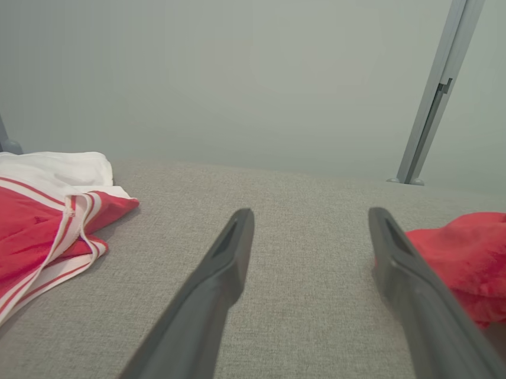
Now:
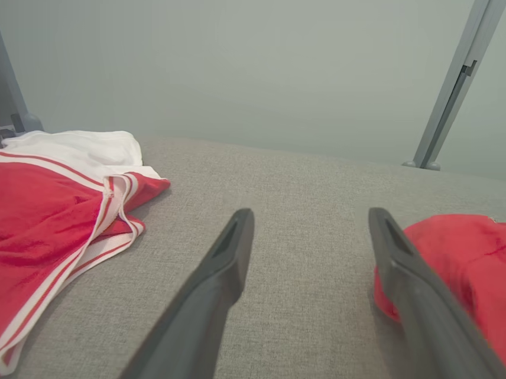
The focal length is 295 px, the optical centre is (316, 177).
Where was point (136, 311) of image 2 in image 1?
[89, 335]
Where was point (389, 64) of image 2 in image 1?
[368, 83]
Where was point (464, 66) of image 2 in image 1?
[440, 84]
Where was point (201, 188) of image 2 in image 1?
[172, 207]
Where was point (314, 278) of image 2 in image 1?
[283, 295]
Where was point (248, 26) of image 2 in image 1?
[228, 49]
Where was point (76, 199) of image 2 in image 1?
[36, 219]
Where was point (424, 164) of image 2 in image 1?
[408, 180]
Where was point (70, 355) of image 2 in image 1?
out of view
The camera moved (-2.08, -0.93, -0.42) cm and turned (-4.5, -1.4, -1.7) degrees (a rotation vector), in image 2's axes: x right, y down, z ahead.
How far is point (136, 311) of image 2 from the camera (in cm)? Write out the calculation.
Same point in image 1: (89, 335)
Lens distortion: too large to triangulate
Depth ≈ 19.9 cm
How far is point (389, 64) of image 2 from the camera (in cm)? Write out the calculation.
Same point in image 1: (368, 83)
Lens distortion: small
With the camera's turn undone = (368, 83) rotated by (4.5, 1.4, 1.7) degrees = (380, 58)
Disparity in x = 380 − 389 = -9 px, too small to triangulate
Depth ≈ 63.7 cm
